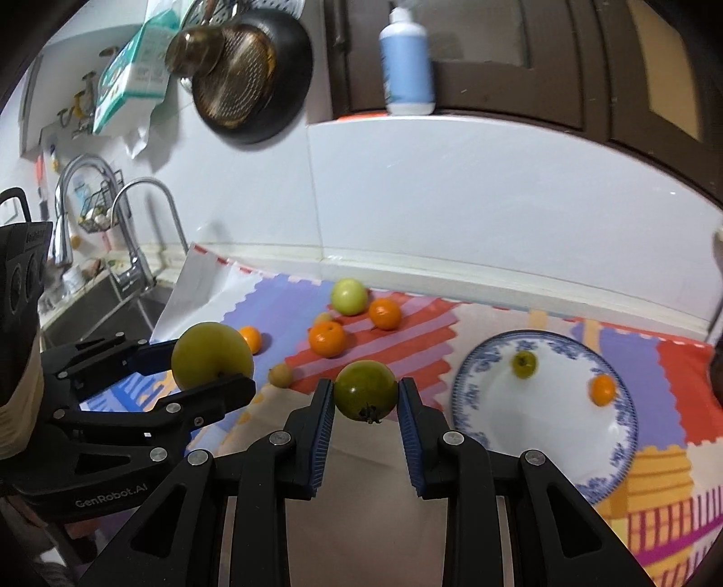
> Which horizontal direction in the frame leads the small orange seen at (385, 312) to the blue-patterned white plate seen at (546, 412)? Format: JSON
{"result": "right"}
> Depth from the camera, the blue-patterned white plate seen at (546, 412) as reference: is the small orange seen at (385, 312) closer or farther? Format: JSON
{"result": "farther"}
> To be placed on the blue-patterned white plate seen at (546, 412), does the small orange seen at (385, 312) have to go down or up in the frame? Format: JSON
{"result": "down"}
